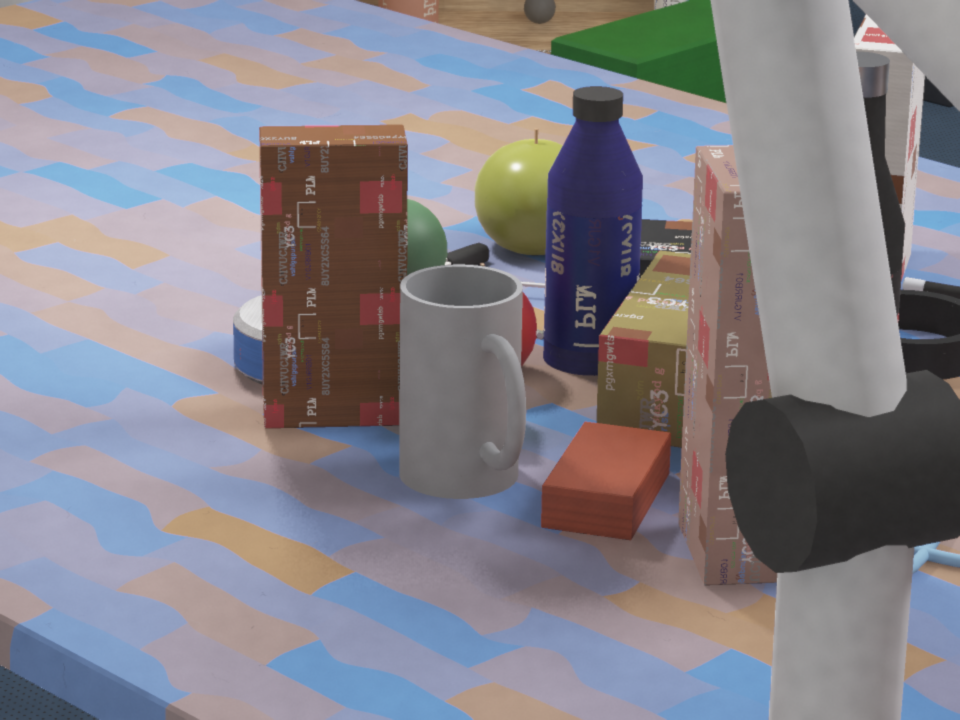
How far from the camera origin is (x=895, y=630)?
118.4 cm

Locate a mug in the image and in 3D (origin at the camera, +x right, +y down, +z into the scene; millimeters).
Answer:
(461, 381), at (-10, 12, 1547)

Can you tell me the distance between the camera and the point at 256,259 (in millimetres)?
1917

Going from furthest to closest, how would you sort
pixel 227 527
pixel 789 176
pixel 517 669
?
1. pixel 227 527
2. pixel 517 669
3. pixel 789 176

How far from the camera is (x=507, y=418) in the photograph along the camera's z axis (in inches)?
60.16

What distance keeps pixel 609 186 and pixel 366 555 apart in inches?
12.20

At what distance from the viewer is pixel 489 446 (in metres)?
1.562

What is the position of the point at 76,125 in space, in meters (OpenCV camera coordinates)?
(-0.306, -0.178, 2.181)

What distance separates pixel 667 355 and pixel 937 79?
2.163 ft

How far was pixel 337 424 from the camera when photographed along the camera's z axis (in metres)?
1.660

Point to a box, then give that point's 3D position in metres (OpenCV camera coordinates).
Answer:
(332,273), at (-0.083, -0.049, 1.624)

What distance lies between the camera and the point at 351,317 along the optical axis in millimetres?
1636

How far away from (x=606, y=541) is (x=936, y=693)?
8.72 inches

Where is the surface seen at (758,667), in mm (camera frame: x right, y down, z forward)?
(135, 150, 1399)

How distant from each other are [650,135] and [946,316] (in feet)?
1.431

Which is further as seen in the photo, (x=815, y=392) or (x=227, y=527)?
(x=227, y=527)

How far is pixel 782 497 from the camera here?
1.154 metres

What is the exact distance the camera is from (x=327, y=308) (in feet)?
5.355

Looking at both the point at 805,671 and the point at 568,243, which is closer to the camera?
the point at 805,671
